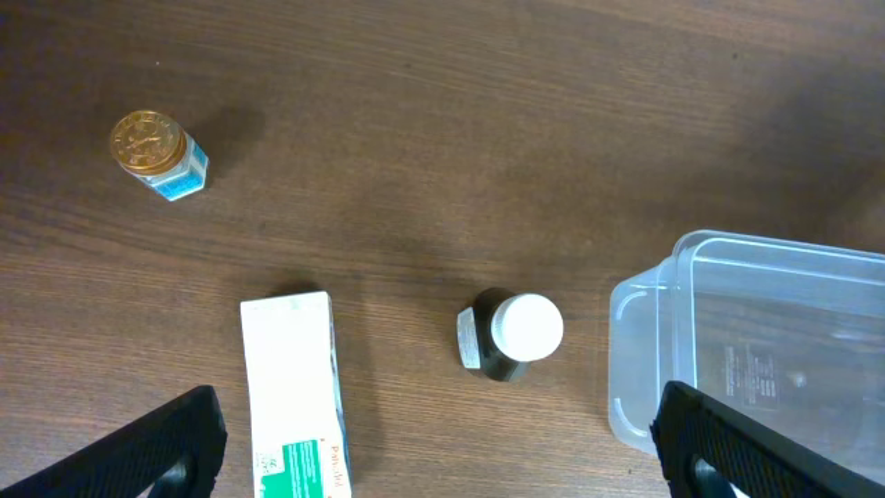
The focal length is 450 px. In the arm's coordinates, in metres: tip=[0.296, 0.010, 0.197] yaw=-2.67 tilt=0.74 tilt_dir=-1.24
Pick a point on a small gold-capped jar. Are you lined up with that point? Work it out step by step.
Small gold-capped jar: at (159, 154)
Spot straight below the gripper: (403, 387)
Gap right in the picture ≈ -0.149 m
Gap up in the picture ≈ 0.131 m
Picture right, in the arm's axes = (cos(yaw), sin(yaw)) = (cos(-2.67), sin(-2.67)) = (-0.891, -0.454)
Picture up, in the arm's axes = (-sin(yaw), cos(yaw)) = (0.454, -0.891)
Move = gap right × picture right + gap up × picture up = -0.149 × (-0.891, -0.454) + 0.131 × (0.454, -0.891) = (0.192, -0.049) m
New position = tip + move = (0.296, 0.010) + (0.192, -0.049) = (0.488, -0.039) m
Length of the move = √(0.192² + (-0.049)²) = 0.198 m
Lined up (within 0.02 m)? 0.198 ≥ 0.02, so no
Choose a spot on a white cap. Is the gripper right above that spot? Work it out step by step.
White cap: at (512, 336)
Spot straight below the gripper: (403, 387)
Gap right in the picture ≈ 0.044 m
Gap up in the picture ≈ 0.024 m
Picture right, in the arm's axes = (cos(yaw), sin(yaw)) = (cos(-2.67), sin(-2.67)) = (-0.891, -0.454)
Picture up, in the arm's axes = (-sin(yaw), cos(yaw)) = (0.454, -0.891)
Move = gap right × picture right + gap up × picture up = 0.044 × (-0.891, -0.454) + 0.024 × (0.454, -0.891) = (-0.028, -0.041) m
New position = tip + move = (0.296, 0.010) + (-0.028, -0.041) = (0.268, -0.031) m
Length of the move = √((-0.028)² + (-0.041)²) = 0.050 m
Lined up (within 0.02 m)? 0.050 ≥ 0.02, so no
